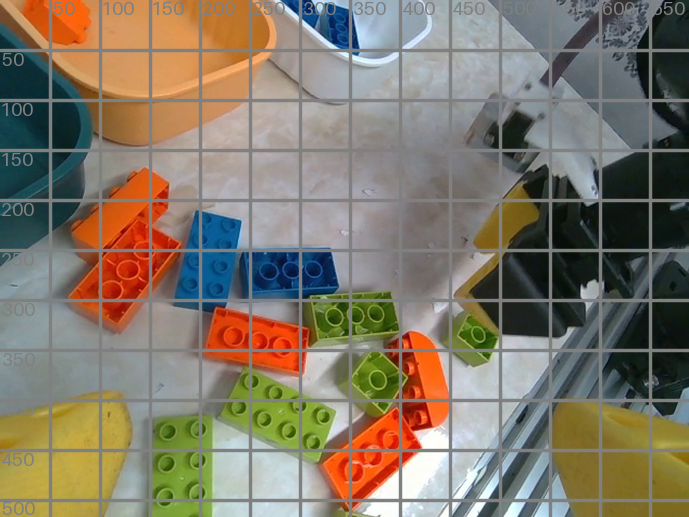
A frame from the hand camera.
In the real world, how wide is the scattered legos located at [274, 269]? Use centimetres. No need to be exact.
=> 4 centimeters
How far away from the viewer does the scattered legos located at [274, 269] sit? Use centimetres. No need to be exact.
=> 29 centimeters
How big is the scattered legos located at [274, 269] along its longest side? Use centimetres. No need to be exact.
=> 7 centimeters
